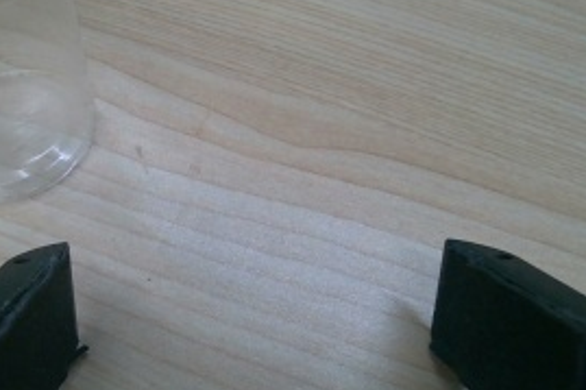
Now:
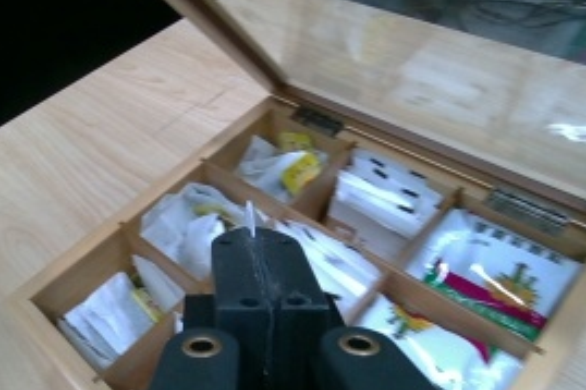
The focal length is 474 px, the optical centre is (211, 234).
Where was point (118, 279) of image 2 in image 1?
out of view
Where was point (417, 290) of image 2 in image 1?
out of view
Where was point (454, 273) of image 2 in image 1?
out of view
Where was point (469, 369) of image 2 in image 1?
out of view
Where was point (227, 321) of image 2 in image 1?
on the gripper
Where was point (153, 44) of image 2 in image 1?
out of view
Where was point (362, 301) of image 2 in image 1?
out of view
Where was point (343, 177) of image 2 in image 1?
out of view
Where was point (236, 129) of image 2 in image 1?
out of view
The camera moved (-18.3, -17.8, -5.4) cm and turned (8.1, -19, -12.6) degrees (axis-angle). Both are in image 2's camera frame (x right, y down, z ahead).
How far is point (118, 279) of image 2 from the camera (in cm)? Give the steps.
Same point in image 1: out of view, so can't triangulate
Depth ≈ 29.4 cm
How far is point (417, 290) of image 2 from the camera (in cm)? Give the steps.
Same point in image 1: out of view, so can't triangulate
Depth ≈ 23.3 cm
